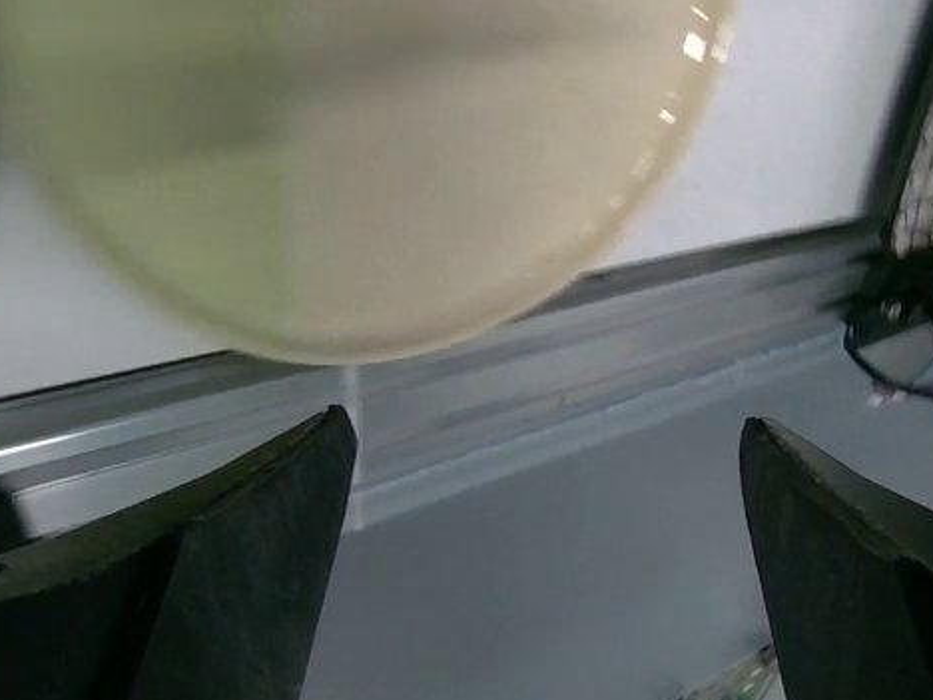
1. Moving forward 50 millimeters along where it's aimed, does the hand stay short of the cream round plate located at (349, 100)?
Yes
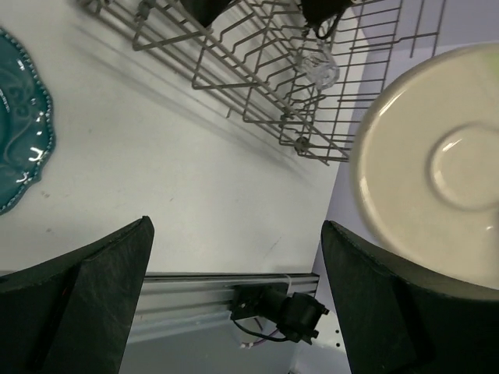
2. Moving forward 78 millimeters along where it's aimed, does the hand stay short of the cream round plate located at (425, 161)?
Yes
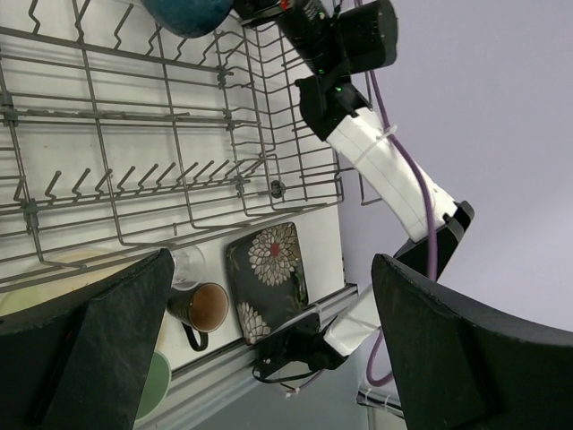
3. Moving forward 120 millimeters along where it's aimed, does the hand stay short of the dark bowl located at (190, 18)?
Yes
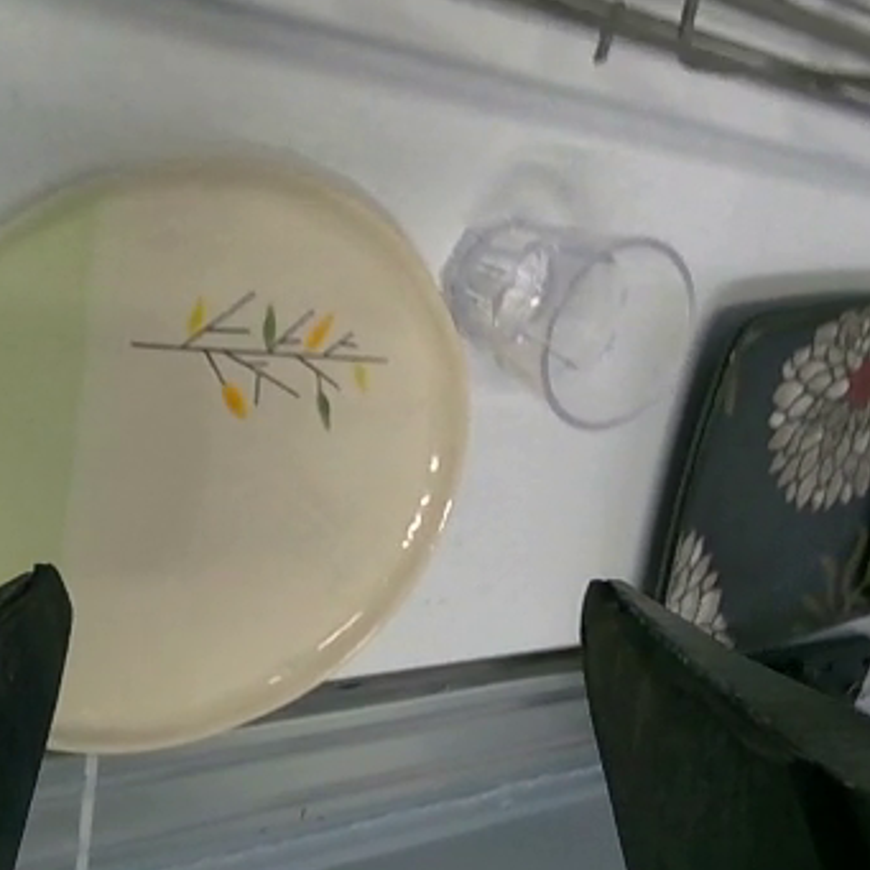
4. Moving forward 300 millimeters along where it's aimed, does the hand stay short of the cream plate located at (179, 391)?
No
